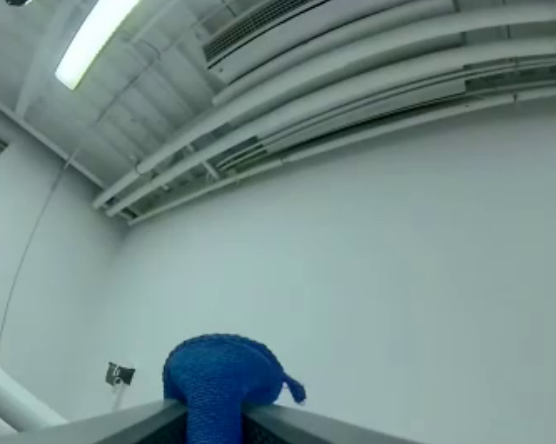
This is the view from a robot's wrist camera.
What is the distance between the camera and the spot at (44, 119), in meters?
1.8m
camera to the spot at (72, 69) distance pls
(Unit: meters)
1.2m
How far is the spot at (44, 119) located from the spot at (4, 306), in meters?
1.8m
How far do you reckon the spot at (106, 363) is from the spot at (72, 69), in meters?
2.1m
